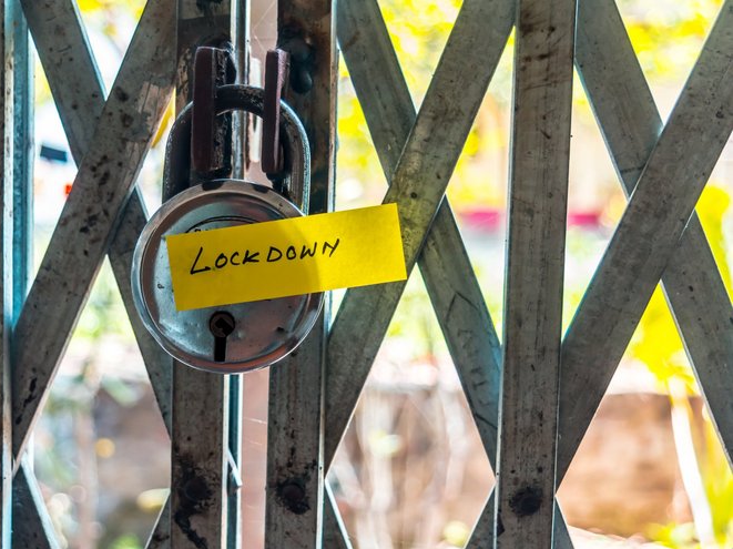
Prompt: In this photo, does the padlock shackle lie less than 20 centimetres from the point the shot was taken from? Reply YES or NO.
Response: NO

Prompt: Farther one, the padlock or the point at <6, 354>? Use a full sentence.
Response: Of the pair the padlock and the point at <6, 354>, the one farther out is the point at <6, 354>.

Prompt: What is the distance between the camera and the yellow sticky note? Use a full sentence.
Response: The camera is separated from the yellow sticky note by 32.7 centimetres.

Prompt: What's the range from the camera to the point at <158, 95>? Use a full sentence.
Response: The point at <158, 95> lies at roughly 37.0 centimetres from the camera.

